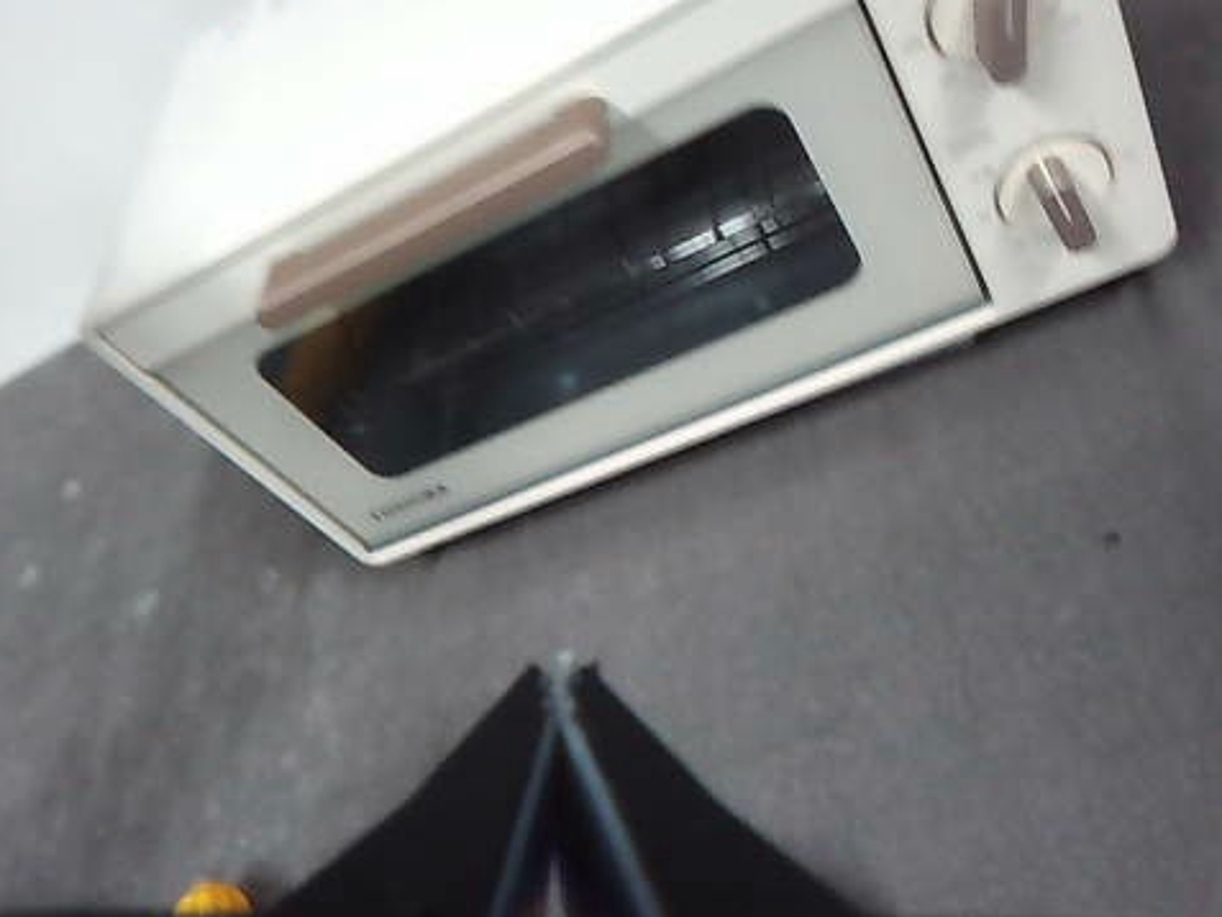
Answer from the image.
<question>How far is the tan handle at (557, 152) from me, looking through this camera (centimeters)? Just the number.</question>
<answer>34.4</answer>
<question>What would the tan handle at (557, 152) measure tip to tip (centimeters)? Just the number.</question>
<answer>12.8</answer>
